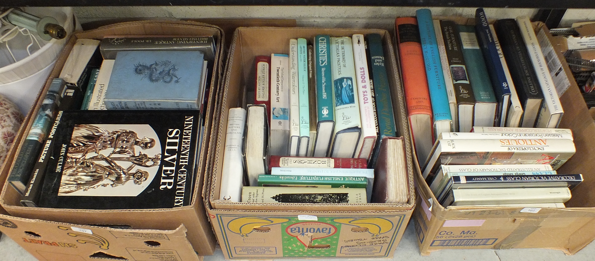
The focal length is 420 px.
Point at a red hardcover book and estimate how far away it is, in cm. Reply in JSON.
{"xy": [316, 163], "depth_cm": 82.3}
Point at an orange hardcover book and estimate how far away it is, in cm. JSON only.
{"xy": [415, 85], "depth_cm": 86.2}
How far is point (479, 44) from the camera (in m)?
0.924
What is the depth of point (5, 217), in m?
0.692
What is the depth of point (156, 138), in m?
0.801
